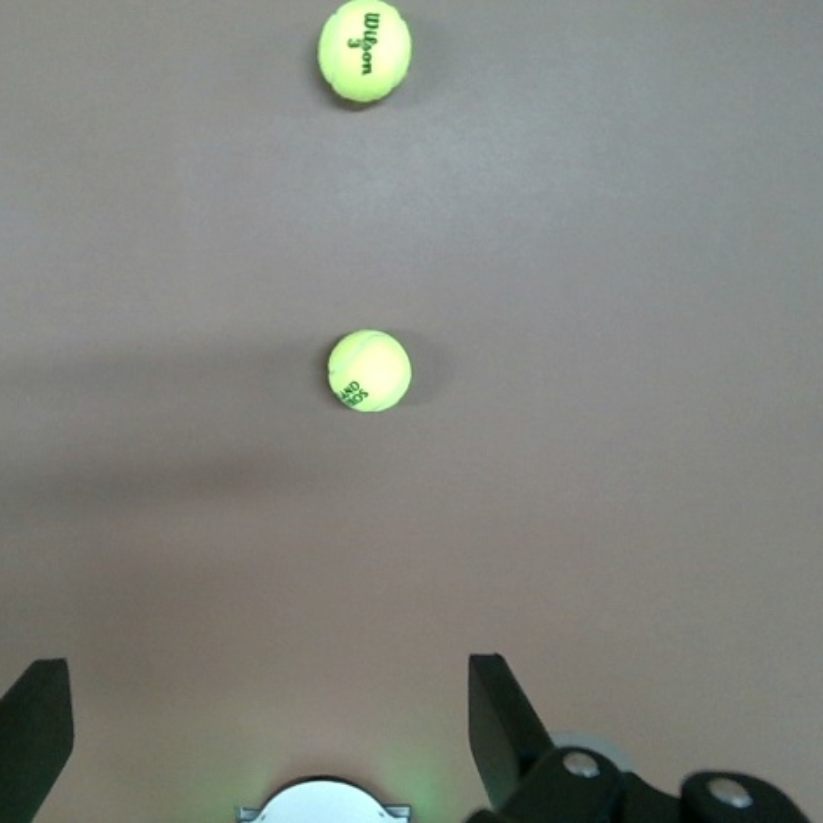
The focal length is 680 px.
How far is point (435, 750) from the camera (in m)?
0.695
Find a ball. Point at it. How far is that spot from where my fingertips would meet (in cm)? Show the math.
Where the fingertips would meet: at (270, 667), depth ≈ 16.4 cm
Ball: at (367, 39), depth ≈ 47.2 cm
Ahead = object depth - fingertip depth = 47.2 - 16.4 = 30.8 cm
Right of the fingertips ≈ 4.8 cm
Down from the fingertips ≈ -32.9 cm
Distance = sqrt(ahead^2 + right^2 + down^2) = sqrt(30.8^2 + 4.8^2 + (-32.9)^2) = 45.3 cm
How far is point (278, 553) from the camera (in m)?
0.643
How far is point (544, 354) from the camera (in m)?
0.589
